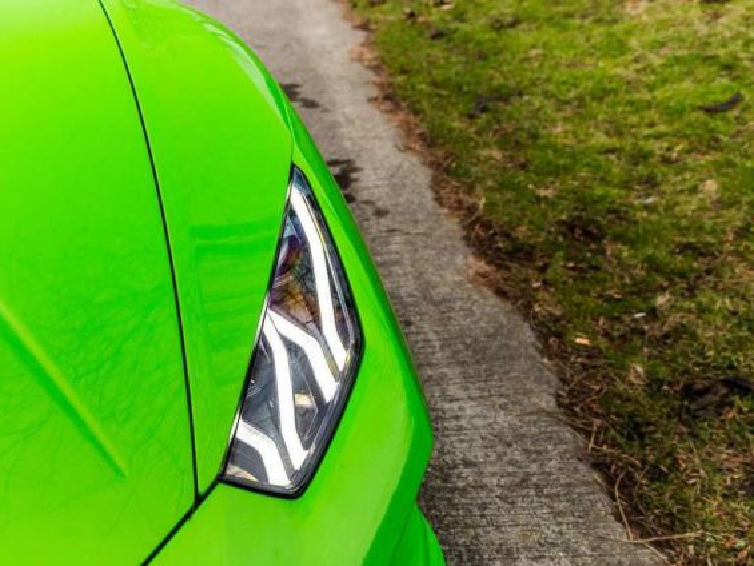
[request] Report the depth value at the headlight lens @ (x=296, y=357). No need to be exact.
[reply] 1.5m
